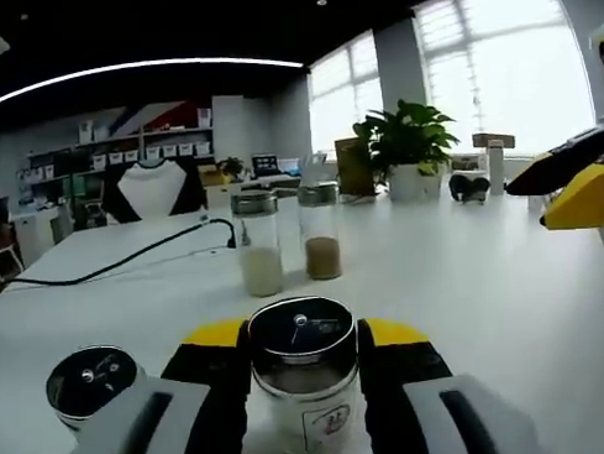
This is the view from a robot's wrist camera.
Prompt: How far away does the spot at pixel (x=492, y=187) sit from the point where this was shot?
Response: 32.5 in

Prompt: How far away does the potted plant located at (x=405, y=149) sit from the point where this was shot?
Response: 32.3 in

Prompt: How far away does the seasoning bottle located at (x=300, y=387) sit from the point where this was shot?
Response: 3.4 in

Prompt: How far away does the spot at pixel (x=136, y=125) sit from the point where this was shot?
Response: 157.4 in

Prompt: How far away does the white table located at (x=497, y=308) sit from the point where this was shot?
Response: 7.9 in

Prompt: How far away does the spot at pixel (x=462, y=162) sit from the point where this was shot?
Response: 63.3 in

